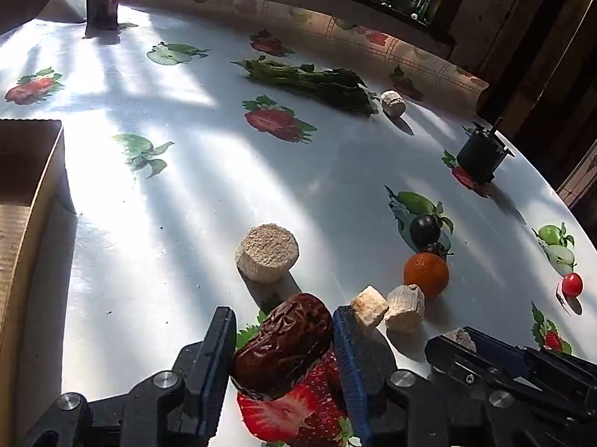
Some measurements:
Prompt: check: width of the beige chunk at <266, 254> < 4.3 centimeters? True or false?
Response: true

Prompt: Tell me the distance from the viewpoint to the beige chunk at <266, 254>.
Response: ~7.0 inches

